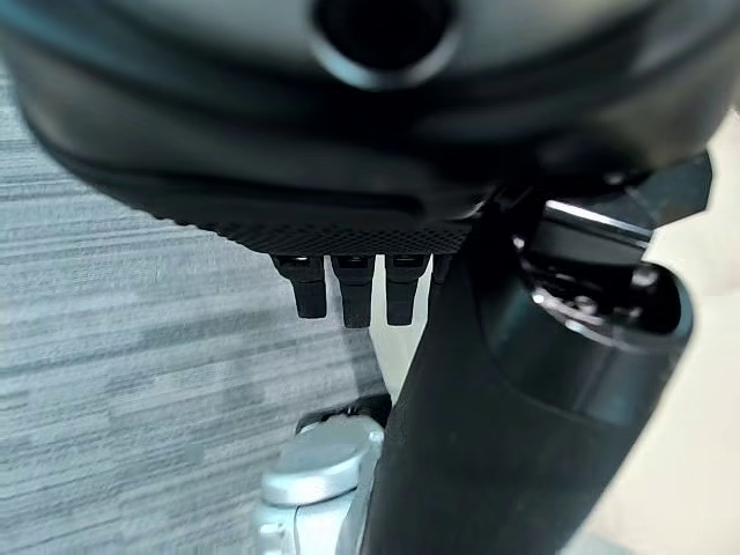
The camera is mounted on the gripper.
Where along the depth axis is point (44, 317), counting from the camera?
0.585 metres
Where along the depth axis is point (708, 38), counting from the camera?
0.035 metres
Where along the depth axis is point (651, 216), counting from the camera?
0.052 metres
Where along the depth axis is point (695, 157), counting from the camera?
0.055 metres
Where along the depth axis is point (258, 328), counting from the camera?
0.663 metres
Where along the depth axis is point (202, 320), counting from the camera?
0.642 metres
